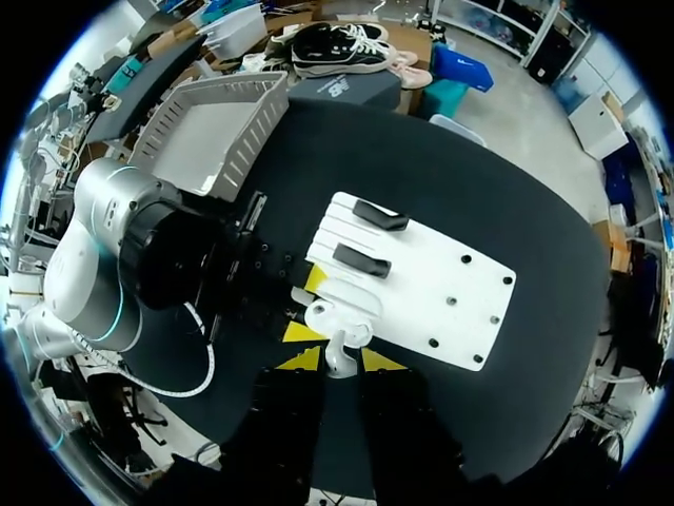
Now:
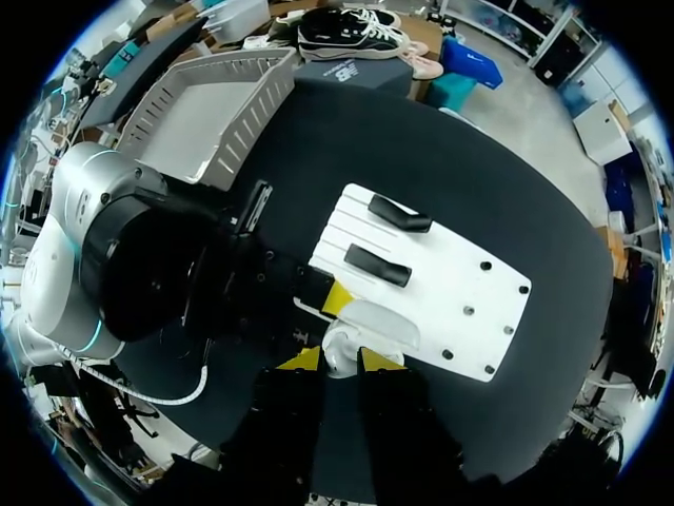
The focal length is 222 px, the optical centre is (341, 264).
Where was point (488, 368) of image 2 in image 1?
[476, 357]
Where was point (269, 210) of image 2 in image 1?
[266, 215]
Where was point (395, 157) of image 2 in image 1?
[378, 166]
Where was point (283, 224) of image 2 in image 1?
[281, 228]
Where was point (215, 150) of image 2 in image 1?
[221, 166]
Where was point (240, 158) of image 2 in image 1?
[243, 173]
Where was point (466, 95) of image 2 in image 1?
[458, 100]
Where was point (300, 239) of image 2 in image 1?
[296, 241]
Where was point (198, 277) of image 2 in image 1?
[209, 266]
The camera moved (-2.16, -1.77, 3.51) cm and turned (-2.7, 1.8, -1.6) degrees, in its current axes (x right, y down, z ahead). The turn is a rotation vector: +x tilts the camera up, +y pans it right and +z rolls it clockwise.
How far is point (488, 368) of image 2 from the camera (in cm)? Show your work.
In image 1: (476, 357)
Lens distortion: too large to triangulate
Depth by eye ≈ 23.2 cm
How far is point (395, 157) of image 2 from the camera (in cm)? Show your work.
In image 1: (378, 166)
Lens distortion: too large to triangulate
Depth by eye ≈ 26.3 cm
